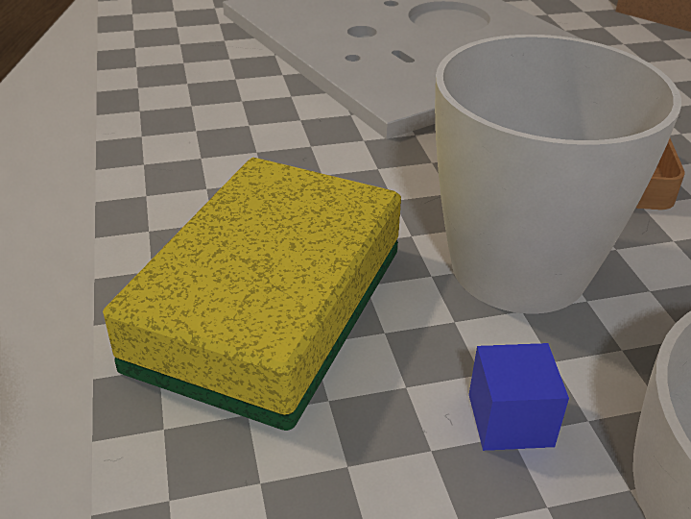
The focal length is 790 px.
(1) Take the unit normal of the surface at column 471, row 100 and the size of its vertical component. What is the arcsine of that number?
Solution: 7 degrees
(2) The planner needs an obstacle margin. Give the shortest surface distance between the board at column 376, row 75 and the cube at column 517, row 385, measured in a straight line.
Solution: 0.15 meters
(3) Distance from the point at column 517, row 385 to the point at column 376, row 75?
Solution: 0.22 meters
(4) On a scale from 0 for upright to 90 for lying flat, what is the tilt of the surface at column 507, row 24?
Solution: 90 degrees
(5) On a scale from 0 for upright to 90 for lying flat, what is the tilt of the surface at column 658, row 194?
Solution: 0 degrees
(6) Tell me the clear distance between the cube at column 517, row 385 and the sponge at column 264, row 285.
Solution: 0.04 meters
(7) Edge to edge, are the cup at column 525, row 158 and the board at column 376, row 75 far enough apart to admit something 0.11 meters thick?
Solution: No
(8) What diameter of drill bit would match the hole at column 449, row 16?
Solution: 0.05 meters
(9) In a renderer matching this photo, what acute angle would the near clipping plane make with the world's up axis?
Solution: 39 degrees
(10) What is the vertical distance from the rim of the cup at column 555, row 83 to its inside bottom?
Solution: 0.07 meters
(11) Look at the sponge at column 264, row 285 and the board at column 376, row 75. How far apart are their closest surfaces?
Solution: 0.07 meters
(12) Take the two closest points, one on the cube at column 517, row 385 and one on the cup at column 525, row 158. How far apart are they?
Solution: 0.03 meters
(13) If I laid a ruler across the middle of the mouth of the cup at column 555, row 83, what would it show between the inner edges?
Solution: 0.07 meters
